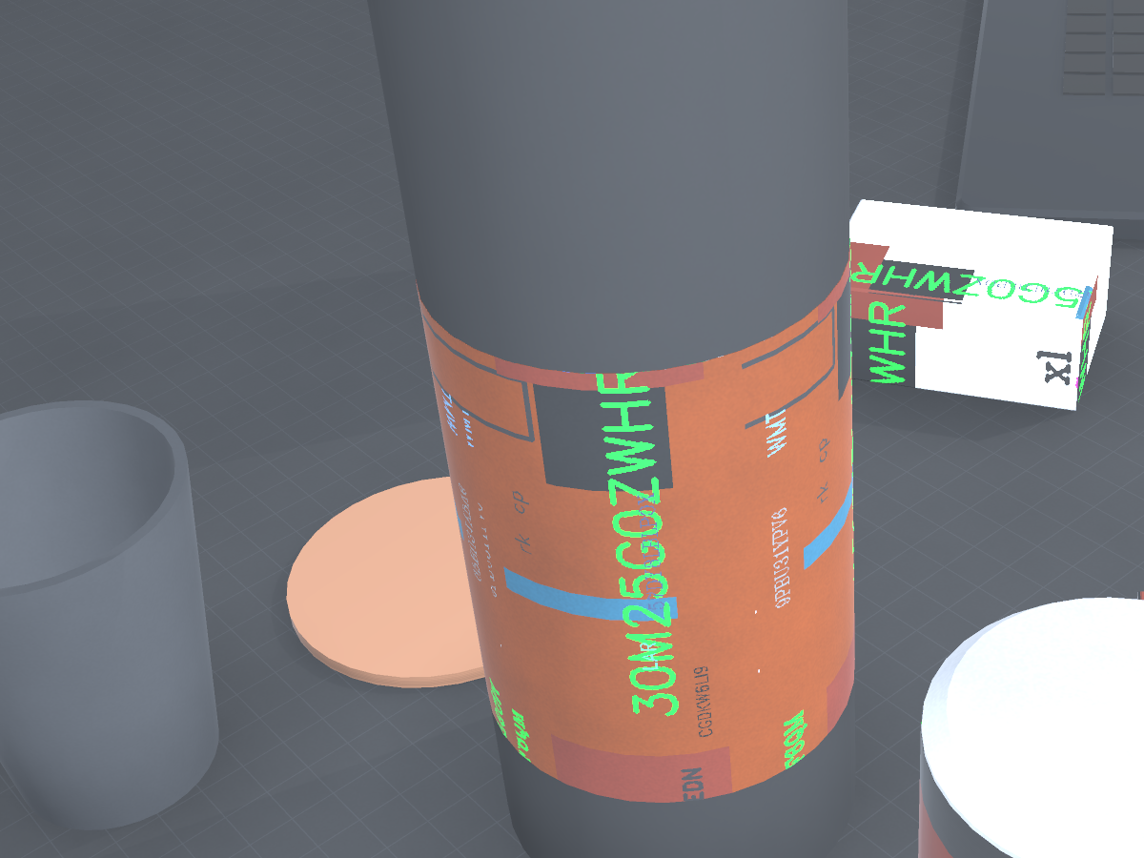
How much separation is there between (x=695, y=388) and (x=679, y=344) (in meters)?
0.011

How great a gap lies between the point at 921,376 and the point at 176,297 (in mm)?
280

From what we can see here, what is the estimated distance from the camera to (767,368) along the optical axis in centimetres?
34.0

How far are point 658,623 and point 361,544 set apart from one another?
19.1cm

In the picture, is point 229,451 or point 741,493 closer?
point 741,493

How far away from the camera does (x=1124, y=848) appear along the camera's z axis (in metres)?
0.274

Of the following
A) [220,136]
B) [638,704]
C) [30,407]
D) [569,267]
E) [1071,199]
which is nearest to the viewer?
[569,267]

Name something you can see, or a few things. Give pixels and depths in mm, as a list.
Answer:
- cup (103,623): 418 mm

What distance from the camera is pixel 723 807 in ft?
1.318

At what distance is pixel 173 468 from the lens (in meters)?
0.446

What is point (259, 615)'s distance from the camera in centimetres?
52.5

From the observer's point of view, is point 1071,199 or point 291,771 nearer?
point 291,771

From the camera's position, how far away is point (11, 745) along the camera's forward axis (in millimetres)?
443

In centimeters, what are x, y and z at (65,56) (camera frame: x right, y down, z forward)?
(-24.5, -18.0, 87.4)

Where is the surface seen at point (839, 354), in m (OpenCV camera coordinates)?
(0.053, -0.015, 0.359)

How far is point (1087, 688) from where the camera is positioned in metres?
0.301

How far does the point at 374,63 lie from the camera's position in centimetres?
83.2

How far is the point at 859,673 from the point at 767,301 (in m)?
0.179
